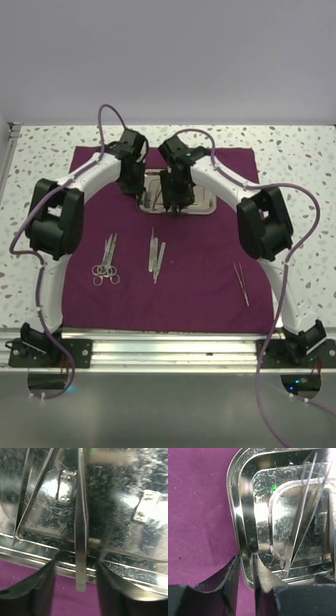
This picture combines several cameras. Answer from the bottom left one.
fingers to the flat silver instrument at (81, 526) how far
The fingertips are 0.040 m from the flat silver instrument at (81, 526).
